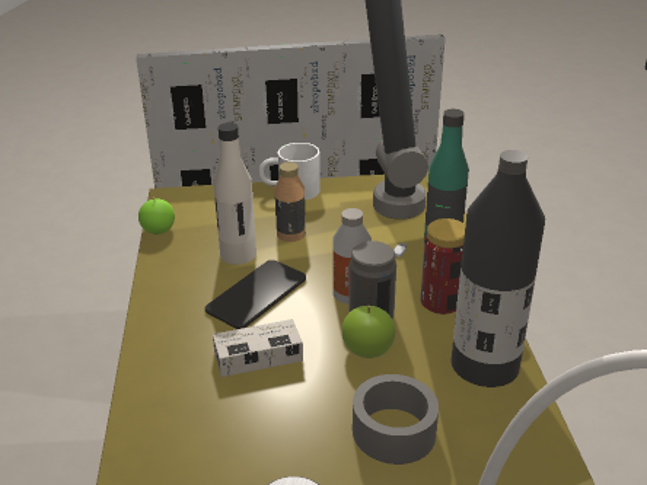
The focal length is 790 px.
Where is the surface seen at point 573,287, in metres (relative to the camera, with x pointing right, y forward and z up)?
(0.740, 2.437, -0.134)

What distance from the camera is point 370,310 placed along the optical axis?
106.5 cm

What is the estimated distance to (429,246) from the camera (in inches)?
43.68

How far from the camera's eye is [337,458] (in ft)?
3.09

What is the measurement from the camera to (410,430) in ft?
3.00

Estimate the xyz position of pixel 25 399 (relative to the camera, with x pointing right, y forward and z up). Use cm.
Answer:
(-79.1, 203.2, -41.9)

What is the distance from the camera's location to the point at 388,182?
1.37 meters

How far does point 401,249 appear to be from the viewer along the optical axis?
128.8 centimetres

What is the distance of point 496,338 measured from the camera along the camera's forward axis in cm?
99.6

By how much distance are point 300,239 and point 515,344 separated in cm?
44.2

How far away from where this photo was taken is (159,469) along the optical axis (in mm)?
922

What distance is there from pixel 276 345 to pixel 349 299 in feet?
0.47

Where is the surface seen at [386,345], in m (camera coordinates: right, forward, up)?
(0.083, 1.058, -0.137)

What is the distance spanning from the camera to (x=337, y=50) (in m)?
1.50
